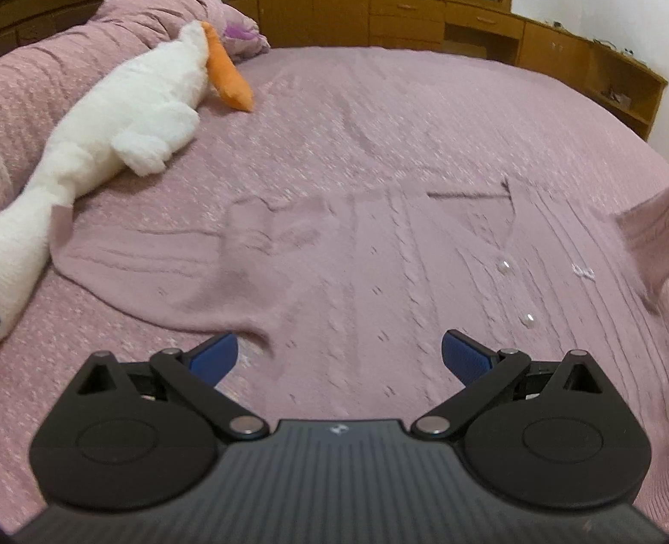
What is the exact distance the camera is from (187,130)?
1.612 feet

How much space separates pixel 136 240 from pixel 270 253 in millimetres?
192

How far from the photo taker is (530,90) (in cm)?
84.5

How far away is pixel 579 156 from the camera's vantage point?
1.669ft

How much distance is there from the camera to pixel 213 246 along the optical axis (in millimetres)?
342

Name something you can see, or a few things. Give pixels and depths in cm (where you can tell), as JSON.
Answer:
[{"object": "bunched pink blanket", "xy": [98, 42]}, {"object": "pink bedspread", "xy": [378, 111], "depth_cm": 59.8}, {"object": "white plush goose", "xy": [120, 132], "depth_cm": 39.9}, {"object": "small pink knitted cardigan", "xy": [369, 265], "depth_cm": 31.3}]

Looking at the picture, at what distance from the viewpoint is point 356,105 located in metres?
0.62

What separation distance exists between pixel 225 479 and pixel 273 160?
479mm

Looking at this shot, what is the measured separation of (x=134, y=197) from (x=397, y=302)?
16.78 inches

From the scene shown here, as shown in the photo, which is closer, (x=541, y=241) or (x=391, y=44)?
(x=541, y=241)

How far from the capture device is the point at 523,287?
288mm

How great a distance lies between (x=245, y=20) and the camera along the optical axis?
1.08m

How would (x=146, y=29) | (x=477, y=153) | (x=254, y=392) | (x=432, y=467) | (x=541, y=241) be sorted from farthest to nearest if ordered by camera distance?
(x=146, y=29), (x=477, y=153), (x=541, y=241), (x=254, y=392), (x=432, y=467)

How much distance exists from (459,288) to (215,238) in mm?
272

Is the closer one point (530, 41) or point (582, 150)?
point (582, 150)

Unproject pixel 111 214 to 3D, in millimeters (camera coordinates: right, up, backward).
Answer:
(-345, 84, -397)

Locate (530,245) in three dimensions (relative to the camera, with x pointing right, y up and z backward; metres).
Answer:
(0.233, 0.029, -0.328)

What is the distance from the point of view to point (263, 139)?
526 millimetres
